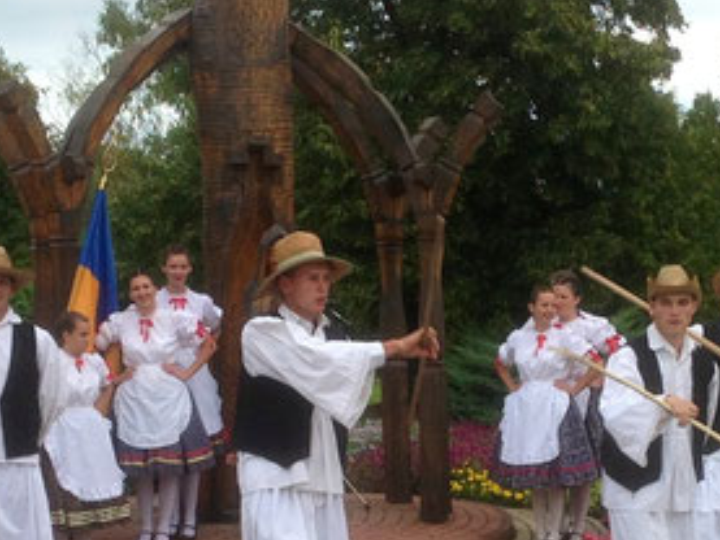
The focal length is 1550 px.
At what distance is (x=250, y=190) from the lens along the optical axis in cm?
1109

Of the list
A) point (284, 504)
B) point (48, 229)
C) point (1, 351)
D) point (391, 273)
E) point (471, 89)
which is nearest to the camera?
point (284, 504)

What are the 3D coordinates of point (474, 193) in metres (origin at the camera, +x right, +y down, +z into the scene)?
(1.70, -1.14, 22.88)

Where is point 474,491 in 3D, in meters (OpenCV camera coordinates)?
(1.06, 2.06, 14.27)

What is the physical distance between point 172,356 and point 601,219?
13060 mm

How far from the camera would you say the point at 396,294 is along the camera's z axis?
39.4 ft

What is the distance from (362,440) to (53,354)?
40.3ft

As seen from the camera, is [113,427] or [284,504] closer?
[284,504]

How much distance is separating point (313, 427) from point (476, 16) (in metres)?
16.0

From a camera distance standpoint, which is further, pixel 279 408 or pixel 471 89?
pixel 471 89

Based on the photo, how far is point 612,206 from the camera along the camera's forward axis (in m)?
22.8

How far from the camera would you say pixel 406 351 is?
6.37 metres

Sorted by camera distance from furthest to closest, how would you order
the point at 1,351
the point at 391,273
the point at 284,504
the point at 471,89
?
the point at 471,89, the point at 391,273, the point at 1,351, the point at 284,504

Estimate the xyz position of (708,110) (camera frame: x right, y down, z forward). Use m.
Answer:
(6.62, -3.04, 29.19)

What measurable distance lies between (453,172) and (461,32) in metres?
10.7

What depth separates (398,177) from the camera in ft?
39.2

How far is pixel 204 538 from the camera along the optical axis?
10.8 meters

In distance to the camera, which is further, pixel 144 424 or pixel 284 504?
pixel 144 424

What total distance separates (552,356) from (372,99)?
2.44m

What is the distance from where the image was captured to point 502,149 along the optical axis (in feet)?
72.1

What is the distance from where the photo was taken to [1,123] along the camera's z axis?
986cm

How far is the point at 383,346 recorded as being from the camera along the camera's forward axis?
630 centimetres

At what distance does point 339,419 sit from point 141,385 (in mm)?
4357
